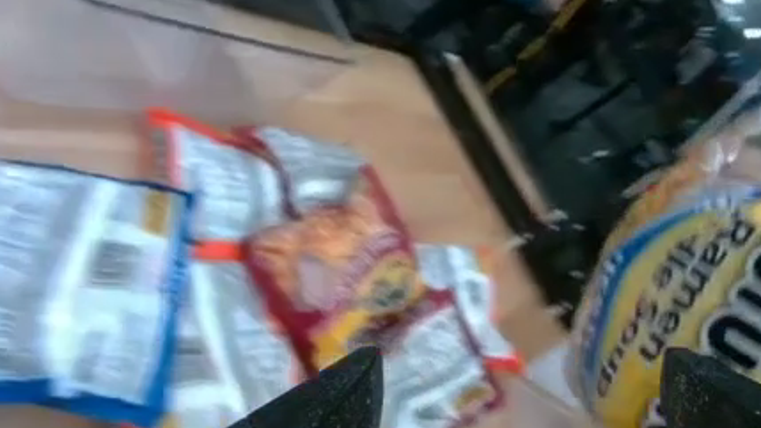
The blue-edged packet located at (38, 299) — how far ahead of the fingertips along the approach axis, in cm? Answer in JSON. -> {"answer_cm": 13.3}
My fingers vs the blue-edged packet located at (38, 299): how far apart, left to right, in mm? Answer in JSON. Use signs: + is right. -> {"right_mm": -199}
